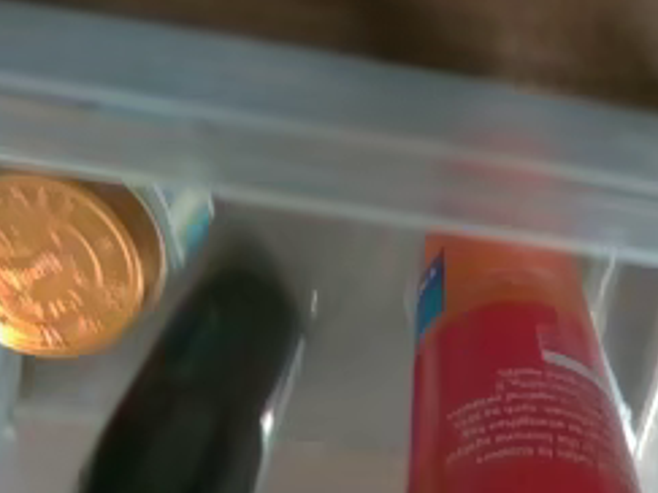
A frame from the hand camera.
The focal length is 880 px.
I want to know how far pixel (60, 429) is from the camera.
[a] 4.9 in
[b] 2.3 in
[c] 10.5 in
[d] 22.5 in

[c] 10.5 in

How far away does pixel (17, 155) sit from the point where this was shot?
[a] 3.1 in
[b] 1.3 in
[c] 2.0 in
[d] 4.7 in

[d] 4.7 in

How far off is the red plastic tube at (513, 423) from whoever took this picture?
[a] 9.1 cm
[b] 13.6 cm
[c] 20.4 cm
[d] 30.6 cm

[a] 9.1 cm

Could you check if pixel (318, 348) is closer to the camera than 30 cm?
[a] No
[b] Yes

[b] Yes

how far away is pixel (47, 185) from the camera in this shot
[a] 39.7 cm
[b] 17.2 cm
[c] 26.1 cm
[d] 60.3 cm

[b] 17.2 cm

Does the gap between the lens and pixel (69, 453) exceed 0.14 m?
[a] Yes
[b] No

[a] Yes

